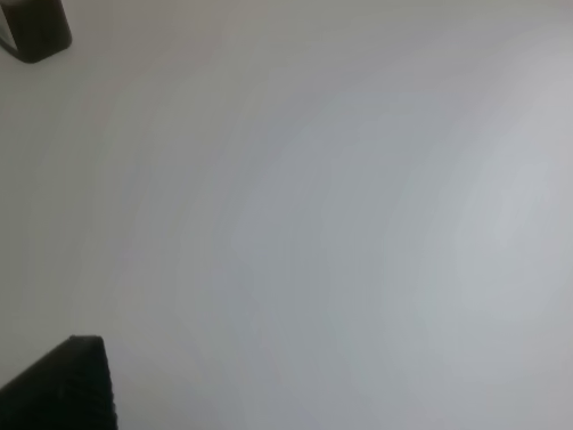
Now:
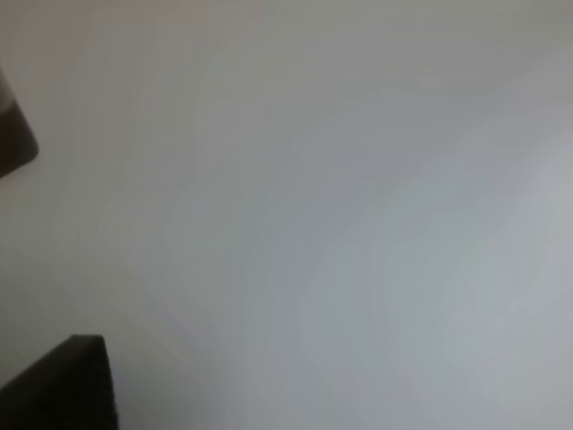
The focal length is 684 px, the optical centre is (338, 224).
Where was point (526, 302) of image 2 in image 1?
[499, 152]
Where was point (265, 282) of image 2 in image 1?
[278, 135]
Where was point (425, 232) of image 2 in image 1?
[412, 103]
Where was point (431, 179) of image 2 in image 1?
[417, 66]
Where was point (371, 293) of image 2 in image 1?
[368, 145]
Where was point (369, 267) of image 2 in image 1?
[365, 127]
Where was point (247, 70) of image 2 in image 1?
out of view
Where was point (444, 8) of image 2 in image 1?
out of view
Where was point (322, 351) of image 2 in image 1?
[327, 183]
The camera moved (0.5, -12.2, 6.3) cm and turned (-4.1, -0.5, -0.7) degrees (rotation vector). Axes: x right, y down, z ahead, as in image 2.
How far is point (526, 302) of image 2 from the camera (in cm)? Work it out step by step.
Match in image 1: (499, 152)
Lens distortion: small
Without the rotation = (499, 152) rotated by (4.1, 0.5, 0.7) degrees = (508, 104)
Shift in y = 104 − 302 = -198 px
Pixels from centre = 104 − 224 = -120 px
Depth = (focal length × move down − pixels from centre × move ahead) ÷ shift = (684 × (-12.2) − (-120) × 6.3) ÷ (-198) = (-8344.8 − (-756)) ÷ (-198) = -7588.8 ÷ (-198) = 38.3 cm
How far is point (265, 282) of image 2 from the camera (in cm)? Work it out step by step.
Match in image 1: (278, 135)
Lens distortion: small
Without the rotation = (278, 135) rotated by (4.1, 0.5, 0.7) degrees = (285, 84)
Shift in y = 84 − 282 = -198 px
Pixels from centre = 84 − 224 = -140 px
Depth = (focal length × move down − pixels from centre × move ahead) ÷ shift = (684 × (-12.2) − (-140) × 6.3) ÷ (-198) = (-8344.8 − (-882)) ÷ (-198) = -7462.8 ÷ (-198) = 37.7 cm
